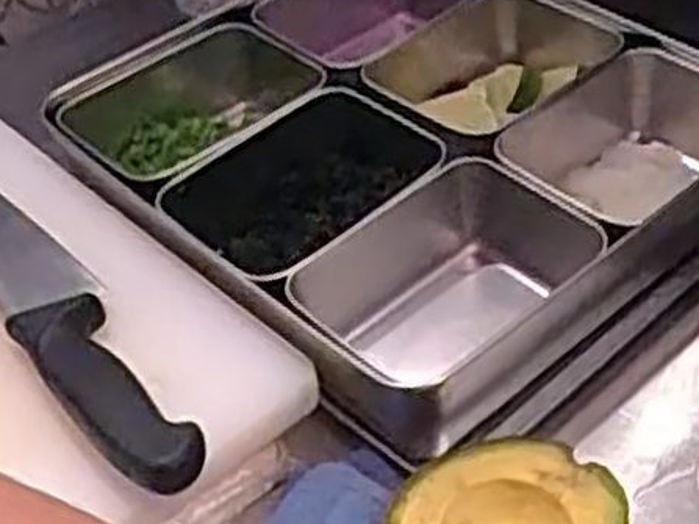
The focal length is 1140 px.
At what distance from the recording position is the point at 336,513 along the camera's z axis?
498 mm

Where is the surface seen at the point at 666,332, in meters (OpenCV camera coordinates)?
(0.161, 0.036, 0.566)

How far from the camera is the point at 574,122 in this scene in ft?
2.06

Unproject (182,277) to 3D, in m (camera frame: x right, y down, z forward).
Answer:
(-0.082, 0.008, 0.578)

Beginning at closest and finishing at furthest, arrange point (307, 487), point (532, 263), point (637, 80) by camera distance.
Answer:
point (307, 487) → point (532, 263) → point (637, 80)

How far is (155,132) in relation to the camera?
70.7 cm

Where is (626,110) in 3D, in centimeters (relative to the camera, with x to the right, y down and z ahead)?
(16.8, -9.2, 68.3)

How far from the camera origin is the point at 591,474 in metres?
0.46

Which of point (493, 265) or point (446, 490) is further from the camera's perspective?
point (493, 265)

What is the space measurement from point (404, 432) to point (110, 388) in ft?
0.44

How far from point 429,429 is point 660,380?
0.12 m

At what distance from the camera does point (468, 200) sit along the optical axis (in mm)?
600

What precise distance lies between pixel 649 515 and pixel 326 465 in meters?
0.15

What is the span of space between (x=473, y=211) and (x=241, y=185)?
150 millimetres

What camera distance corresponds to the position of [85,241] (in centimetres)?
60.6

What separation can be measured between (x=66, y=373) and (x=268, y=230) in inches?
6.76

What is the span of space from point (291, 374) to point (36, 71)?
0.89m

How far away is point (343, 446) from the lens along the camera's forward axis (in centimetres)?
53.8

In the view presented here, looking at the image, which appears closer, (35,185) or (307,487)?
(307,487)

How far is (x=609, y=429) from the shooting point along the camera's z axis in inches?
20.84

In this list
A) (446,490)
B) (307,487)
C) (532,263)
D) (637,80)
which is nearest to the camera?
(446,490)

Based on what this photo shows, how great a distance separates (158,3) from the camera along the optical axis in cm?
128.3

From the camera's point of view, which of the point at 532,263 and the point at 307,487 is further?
the point at 532,263
